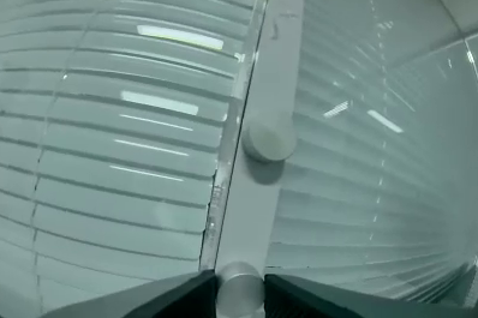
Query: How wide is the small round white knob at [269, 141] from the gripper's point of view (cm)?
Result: around 3.1 cm
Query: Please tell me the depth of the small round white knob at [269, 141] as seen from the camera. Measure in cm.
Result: around 10.0 cm
